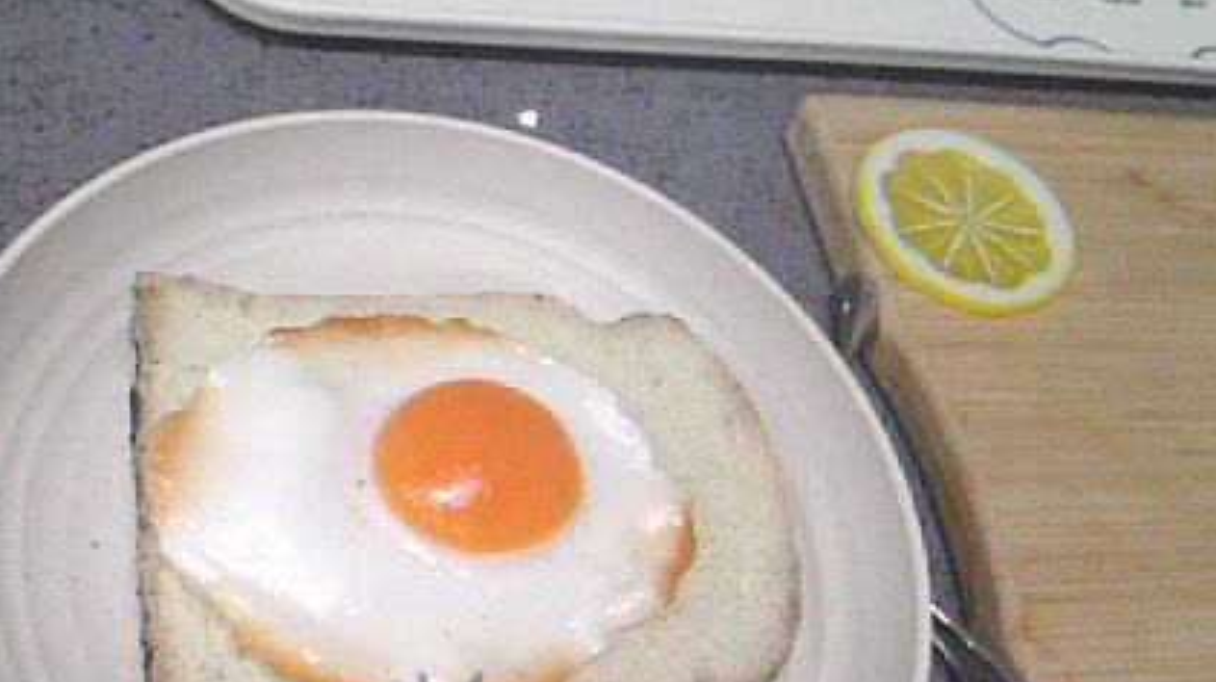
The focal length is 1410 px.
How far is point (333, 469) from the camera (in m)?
0.27
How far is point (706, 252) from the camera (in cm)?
32.1
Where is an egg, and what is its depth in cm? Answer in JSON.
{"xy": [414, 510], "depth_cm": 27.0}
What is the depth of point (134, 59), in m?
0.35
